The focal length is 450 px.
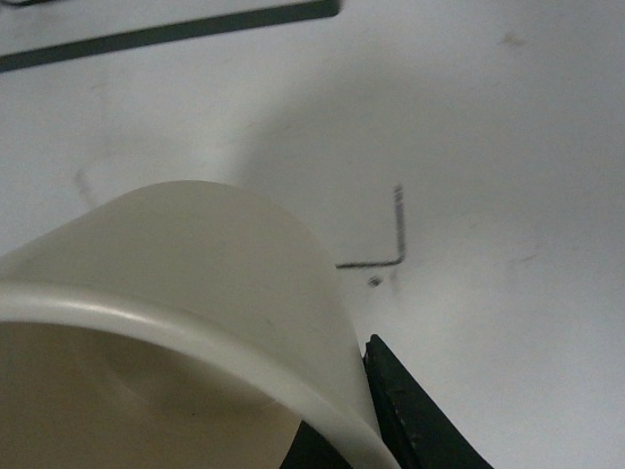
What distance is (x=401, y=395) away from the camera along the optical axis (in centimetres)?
7.7

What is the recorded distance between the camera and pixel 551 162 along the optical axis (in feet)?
0.646

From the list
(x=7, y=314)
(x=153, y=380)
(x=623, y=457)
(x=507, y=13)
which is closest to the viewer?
(x=7, y=314)

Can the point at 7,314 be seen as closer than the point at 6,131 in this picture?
Yes

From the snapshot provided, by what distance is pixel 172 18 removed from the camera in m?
0.233

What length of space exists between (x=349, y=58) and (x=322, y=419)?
0.632 ft

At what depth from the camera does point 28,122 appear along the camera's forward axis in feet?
0.810

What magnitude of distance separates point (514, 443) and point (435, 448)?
15.3cm

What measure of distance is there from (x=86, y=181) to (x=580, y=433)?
0.262 m

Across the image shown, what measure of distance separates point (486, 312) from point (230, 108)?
154 mm

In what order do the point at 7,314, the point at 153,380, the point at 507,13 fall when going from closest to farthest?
1. the point at 7,314
2. the point at 153,380
3. the point at 507,13

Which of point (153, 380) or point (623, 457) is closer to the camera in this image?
point (153, 380)

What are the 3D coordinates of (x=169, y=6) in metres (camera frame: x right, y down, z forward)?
(-0.075, -0.119, 0.234)

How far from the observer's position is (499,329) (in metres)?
0.195

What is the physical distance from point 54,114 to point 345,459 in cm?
25.3

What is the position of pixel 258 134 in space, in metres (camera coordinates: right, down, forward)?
(-0.026, -0.049, 0.222)

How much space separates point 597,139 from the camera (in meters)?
0.195

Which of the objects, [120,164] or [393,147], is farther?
[120,164]

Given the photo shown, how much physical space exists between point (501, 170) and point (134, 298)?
0.600ft

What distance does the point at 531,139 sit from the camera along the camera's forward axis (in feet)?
0.654

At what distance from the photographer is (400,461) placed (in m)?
0.068

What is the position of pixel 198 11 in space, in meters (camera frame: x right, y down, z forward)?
(-0.058, -0.114, 0.230)

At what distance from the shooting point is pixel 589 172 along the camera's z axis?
0.194 m
